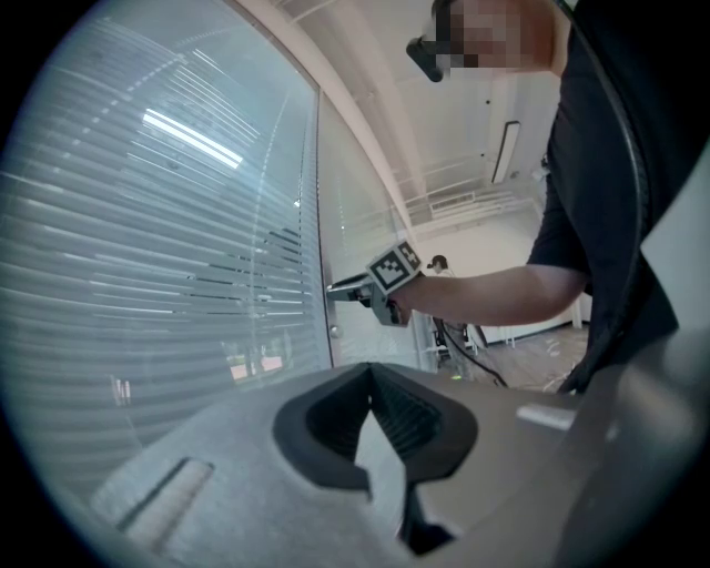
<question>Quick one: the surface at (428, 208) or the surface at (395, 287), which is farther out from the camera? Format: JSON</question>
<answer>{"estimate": "surface at (428, 208)"}</answer>
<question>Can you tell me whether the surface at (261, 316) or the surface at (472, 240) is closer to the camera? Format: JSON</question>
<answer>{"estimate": "surface at (261, 316)"}</answer>
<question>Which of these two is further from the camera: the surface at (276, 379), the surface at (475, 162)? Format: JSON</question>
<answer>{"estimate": "surface at (475, 162)"}</answer>
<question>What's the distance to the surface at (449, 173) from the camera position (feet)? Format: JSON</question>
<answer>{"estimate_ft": 8.0}</answer>
